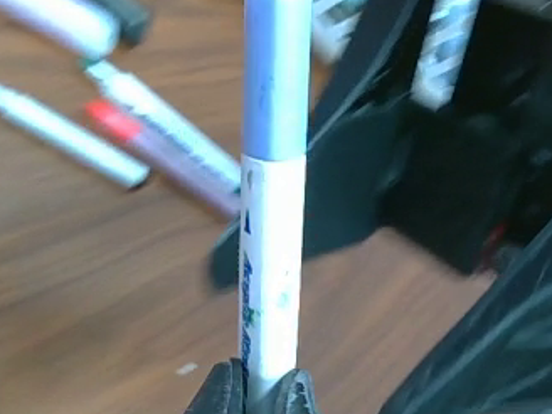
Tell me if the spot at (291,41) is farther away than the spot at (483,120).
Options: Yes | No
No
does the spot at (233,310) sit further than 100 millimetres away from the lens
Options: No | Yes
Yes
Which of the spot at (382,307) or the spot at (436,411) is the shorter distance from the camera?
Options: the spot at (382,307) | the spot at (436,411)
the spot at (436,411)
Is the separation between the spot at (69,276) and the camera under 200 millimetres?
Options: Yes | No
No
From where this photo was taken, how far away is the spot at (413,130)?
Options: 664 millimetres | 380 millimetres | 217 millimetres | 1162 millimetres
217 millimetres
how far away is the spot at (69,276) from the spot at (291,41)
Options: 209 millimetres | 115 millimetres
209 millimetres
